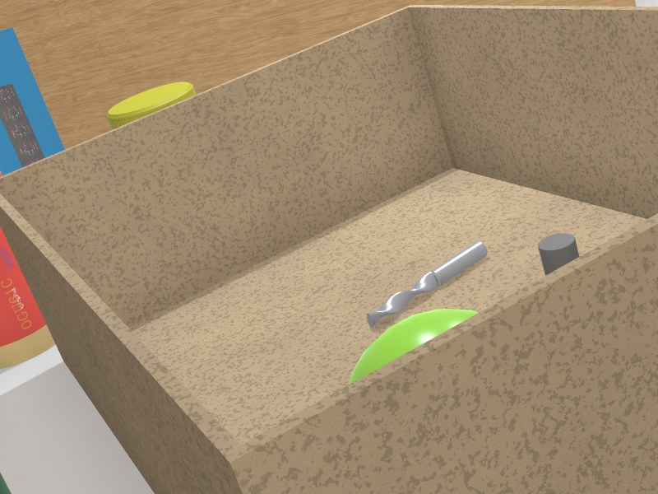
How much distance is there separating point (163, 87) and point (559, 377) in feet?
1.695

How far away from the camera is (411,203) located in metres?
0.676

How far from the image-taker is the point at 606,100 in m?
0.534

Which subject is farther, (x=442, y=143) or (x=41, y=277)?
(x=442, y=143)

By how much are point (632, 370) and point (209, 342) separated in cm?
33.2

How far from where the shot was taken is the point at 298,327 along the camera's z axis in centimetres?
55.9

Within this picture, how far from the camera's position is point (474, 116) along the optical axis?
0.659 m

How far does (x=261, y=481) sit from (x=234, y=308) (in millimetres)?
376

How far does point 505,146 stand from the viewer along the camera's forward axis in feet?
2.105

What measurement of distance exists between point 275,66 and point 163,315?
17.2 centimetres

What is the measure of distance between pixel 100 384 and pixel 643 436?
254mm

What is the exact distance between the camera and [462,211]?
63.7 centimetres

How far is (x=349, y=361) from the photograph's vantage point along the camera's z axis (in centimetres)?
50.5

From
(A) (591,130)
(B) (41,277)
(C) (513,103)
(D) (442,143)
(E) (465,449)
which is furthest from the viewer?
(D) (442,143)

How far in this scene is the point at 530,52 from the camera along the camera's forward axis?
1.886 feet

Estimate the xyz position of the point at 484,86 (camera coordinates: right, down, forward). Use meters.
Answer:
(0.097, -0.100, 0.633)

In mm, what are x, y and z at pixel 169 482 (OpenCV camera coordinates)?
(-58, 86, 372)

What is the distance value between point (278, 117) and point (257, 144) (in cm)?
2.2

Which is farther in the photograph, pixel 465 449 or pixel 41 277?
pixel 41 277

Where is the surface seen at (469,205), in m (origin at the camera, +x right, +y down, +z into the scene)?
(0.089, -0.026, 0.643)

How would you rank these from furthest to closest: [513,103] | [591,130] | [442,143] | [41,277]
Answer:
[442,143] > [513,103] > [591,130] > [41,277]

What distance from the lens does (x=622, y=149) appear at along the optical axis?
21.28 inches
